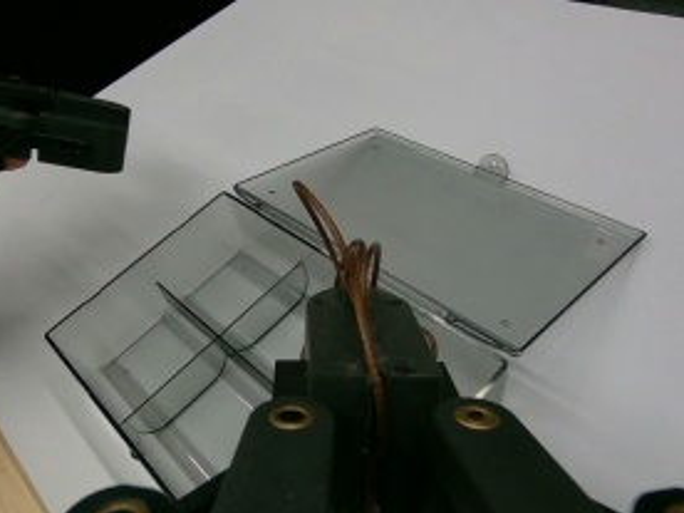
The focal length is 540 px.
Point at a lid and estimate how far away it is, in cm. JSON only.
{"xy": [499, 254], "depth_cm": 28.8}
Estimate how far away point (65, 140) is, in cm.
25.2
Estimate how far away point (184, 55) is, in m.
0.515
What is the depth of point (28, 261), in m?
0.381
